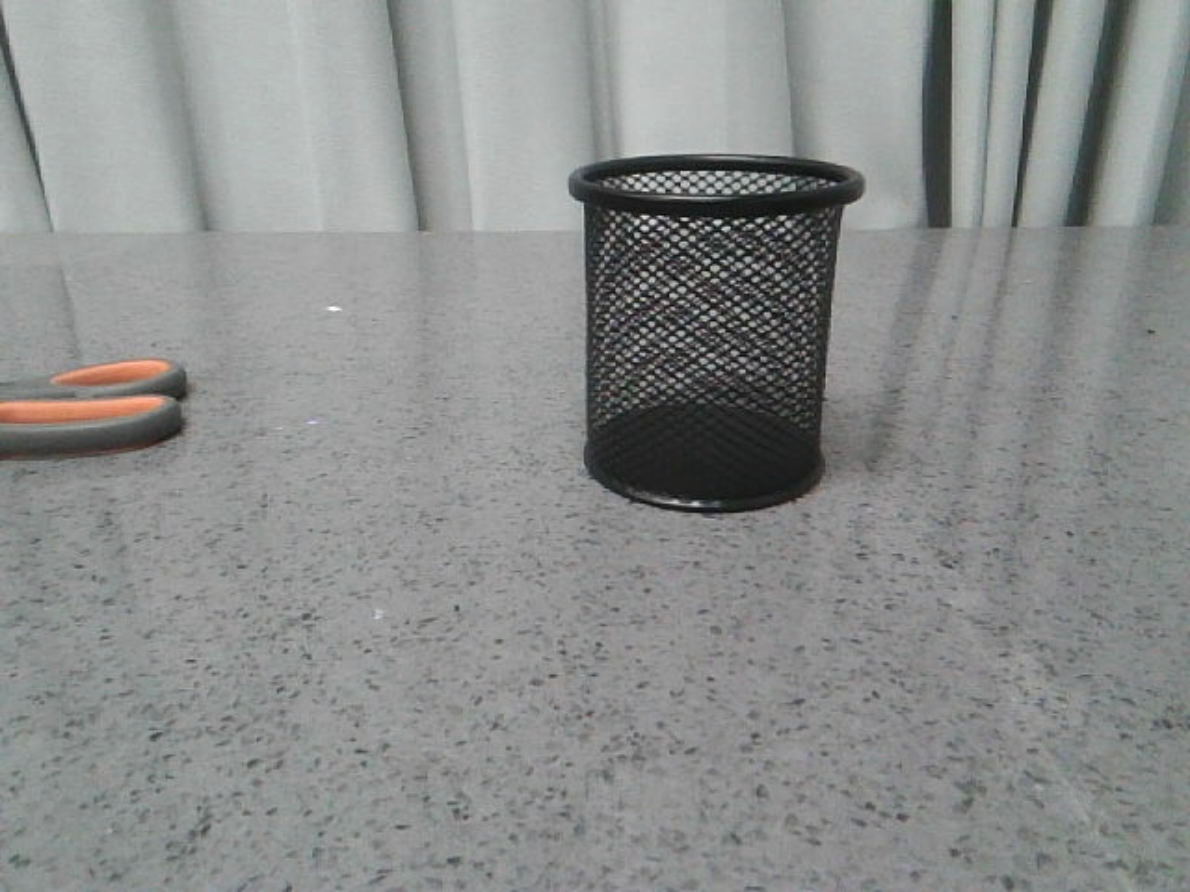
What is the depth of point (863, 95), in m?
0.676
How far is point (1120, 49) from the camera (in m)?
0.681
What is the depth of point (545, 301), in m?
0.695
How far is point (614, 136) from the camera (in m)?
0.701
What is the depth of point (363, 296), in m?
0.686
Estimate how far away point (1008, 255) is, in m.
0.708
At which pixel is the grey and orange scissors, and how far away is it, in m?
(123, 404), 0.345 m
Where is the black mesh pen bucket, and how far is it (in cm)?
(709, 329), 25.9 cm
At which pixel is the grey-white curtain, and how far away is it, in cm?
(118, 116), 63.8 cm
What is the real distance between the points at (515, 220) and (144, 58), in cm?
27.5
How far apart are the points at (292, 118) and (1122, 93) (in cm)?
61.2
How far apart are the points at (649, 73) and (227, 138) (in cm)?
32.2
